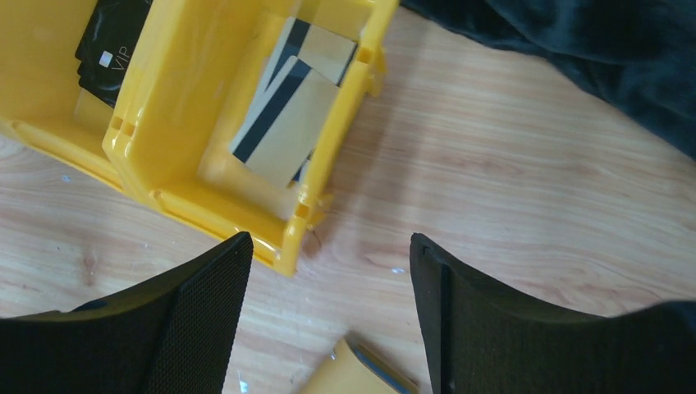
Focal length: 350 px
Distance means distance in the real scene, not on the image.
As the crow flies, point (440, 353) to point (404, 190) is 167 mm.
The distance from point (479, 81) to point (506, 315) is 220 mm.
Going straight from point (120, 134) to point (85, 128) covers 121 mm.
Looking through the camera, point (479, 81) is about 246 mm away.
